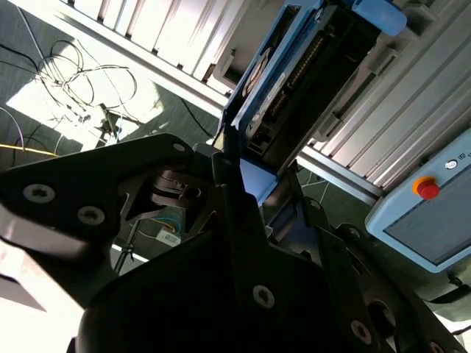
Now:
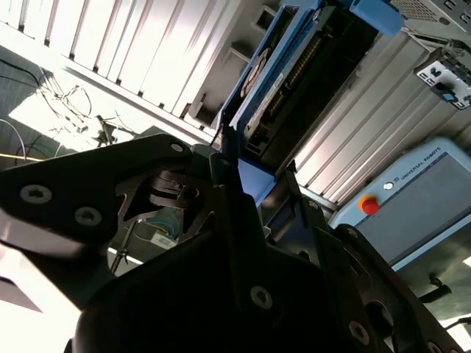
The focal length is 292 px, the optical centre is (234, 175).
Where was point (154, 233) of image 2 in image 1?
[160, 230]
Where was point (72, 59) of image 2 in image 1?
[72, 5]
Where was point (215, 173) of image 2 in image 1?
on the gripper
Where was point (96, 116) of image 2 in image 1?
[99, 104]
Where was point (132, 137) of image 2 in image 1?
[137, 127]
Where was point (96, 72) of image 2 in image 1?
[101, 23]
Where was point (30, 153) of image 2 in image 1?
[29, 144]
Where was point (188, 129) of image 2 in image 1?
[210, 96]
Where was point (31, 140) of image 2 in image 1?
[30, 131]
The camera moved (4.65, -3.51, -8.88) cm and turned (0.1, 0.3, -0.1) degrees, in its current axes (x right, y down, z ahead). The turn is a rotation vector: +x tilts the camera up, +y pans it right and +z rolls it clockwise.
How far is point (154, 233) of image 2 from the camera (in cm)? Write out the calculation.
Match in image 1: (160, 230)
Lens distortion: small
Corrected for the turn = (160, 230) rotated by (-0.1, -0.3, 0.1) degrees = (158, 230)
Parallax in x = 158 − 154 = 4 px, too small to triangulate
Estimated depth ≈ 175.5 cm
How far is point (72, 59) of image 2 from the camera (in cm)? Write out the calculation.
Match in image 1: (72, 5)
Lens distortion: small
Corrected for the turn = (72, 5) rotated by (-0.1, -0.3, 0.1) degrees = (70, 5)
Parallax in y = 5 − 59 = -54 px
Pixels from centre = 5 − 175 = -170 px
Depth = (focal length × move down − pixels from centre × move ahead) ÷ parallax = (292 × (-3.51) − (-170) × (-8.88)) ÷ (-54) = (-1024.92 − 1509.6) ÷ (-54) = -2534.52 ÷ (-54) = 46.9 cm
